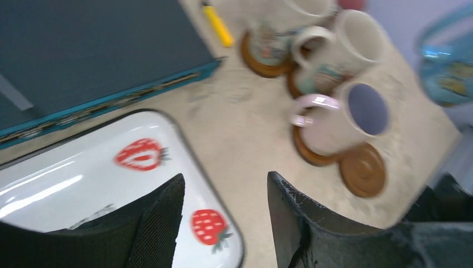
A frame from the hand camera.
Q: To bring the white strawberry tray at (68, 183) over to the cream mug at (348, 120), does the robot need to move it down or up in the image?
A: up
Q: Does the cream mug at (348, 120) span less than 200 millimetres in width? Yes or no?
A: Yes.
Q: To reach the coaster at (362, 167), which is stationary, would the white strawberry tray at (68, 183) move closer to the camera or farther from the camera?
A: farther
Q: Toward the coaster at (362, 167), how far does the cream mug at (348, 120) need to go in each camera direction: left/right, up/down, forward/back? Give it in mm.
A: 88 right, then 80 down, then 136 forward
